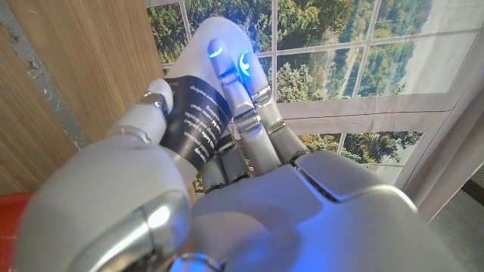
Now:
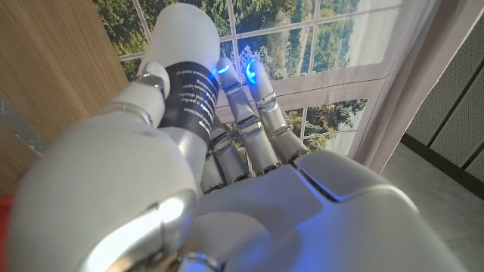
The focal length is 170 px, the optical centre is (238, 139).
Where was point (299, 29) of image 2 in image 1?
[347, 50]
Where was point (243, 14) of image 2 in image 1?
[286, 31]
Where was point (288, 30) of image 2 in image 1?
[334, 50]
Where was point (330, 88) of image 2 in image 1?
[377, 116]
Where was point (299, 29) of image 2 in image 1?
[346, 50]
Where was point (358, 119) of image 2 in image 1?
[407, 154]
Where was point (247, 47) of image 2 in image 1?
[287, 64]
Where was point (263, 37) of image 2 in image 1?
[305, 55]
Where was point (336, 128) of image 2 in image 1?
[378, 161]
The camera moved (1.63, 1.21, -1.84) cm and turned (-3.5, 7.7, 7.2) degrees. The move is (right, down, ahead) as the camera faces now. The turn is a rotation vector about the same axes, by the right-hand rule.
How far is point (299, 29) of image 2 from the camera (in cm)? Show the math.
In image 1: (346, 50)
Lens distortion: small, but non-square pixels can throw off triangulation
Estimated depth: about 40.9 cm
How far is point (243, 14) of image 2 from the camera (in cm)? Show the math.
In image 1: (286, 31)
Lens distortion: small, but non-square pixels can throw off triangulation
Estimated depth: about 38.4 cm
